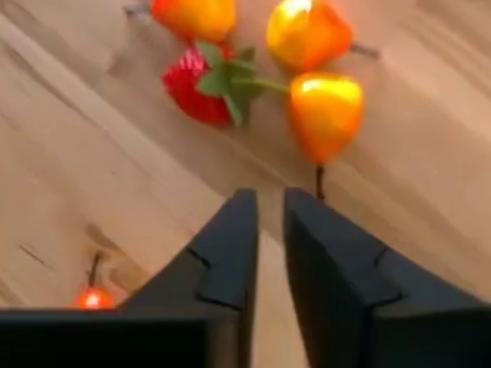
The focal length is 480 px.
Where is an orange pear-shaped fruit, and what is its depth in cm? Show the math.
Position in the image: (325, 92)
Endpoints: (325, 72), (325, 162)
Span in pixels = 162 - 72 = 90 px
Real span ≈ 3.6 cm
Depth = focal length * real span / span in pixels = 480 * 3.6 / 90 = 19.2 cm
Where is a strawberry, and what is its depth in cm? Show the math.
Position in the image: (213, 90)
Endpoints: (162, 78), (259, 91)
Span in pixels = sqrt((259 - 162)^2 + (91 - 78)^2) = 98 px
Real span ≈ 3.8 cm
Depth = focal length * real span / span in pixels = 480 * 3.8 / 98 = 18.6 cm
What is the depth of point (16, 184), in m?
0.208
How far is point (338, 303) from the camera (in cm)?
6.9
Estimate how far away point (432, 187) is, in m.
0.197
